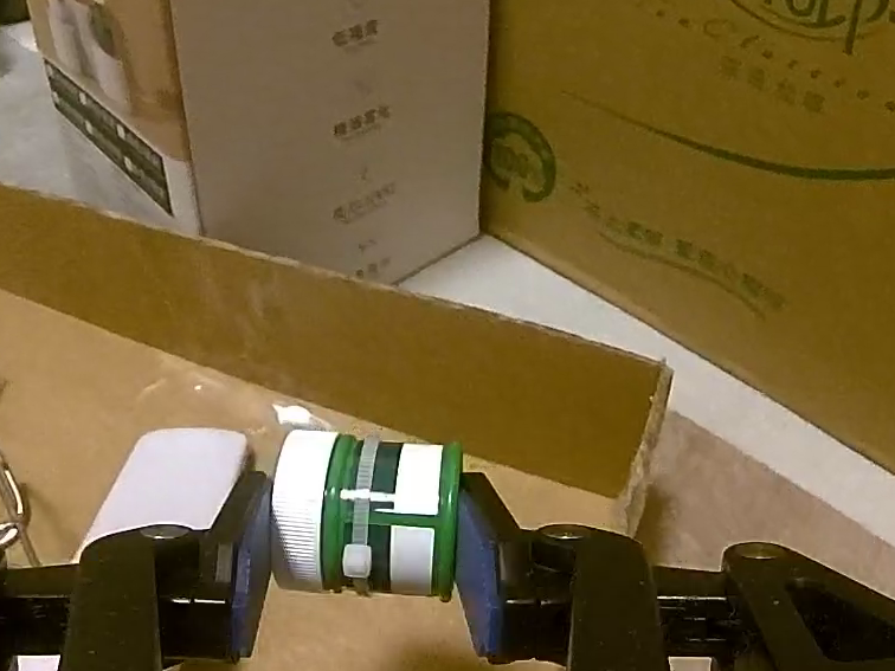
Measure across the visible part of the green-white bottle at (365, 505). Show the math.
Real size ~ 2.4 cm
Edges: (358, 592), (372, 439)
Size in the image = sqrt((372 - 358)**2 + (592 - 439)**2) = 154 px
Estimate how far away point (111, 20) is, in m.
0.265
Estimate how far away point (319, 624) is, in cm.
25.0
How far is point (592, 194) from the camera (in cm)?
33.5
